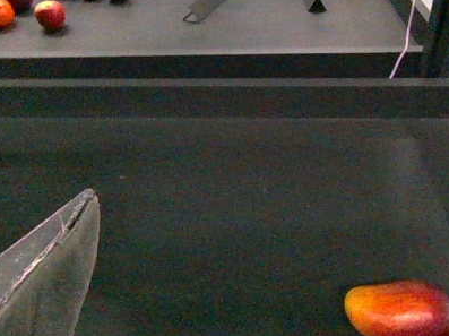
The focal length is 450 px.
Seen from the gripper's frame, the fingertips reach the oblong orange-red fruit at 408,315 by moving 6.2 inches to the right, 13.4 inches down and 8.4 inches forward.
